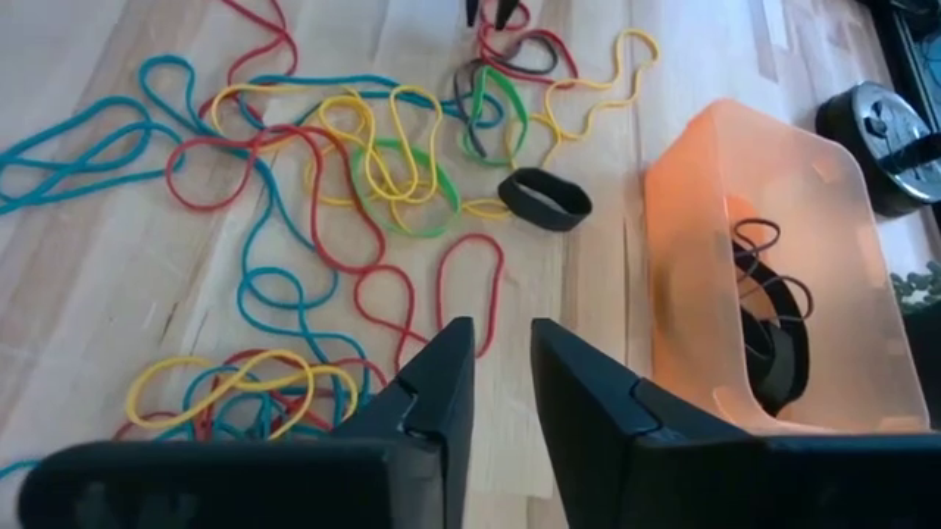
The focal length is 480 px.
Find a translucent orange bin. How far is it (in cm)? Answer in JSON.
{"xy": [746, 166], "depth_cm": 32.6}
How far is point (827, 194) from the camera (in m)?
0.321
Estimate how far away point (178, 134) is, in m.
0.225
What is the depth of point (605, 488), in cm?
6.9
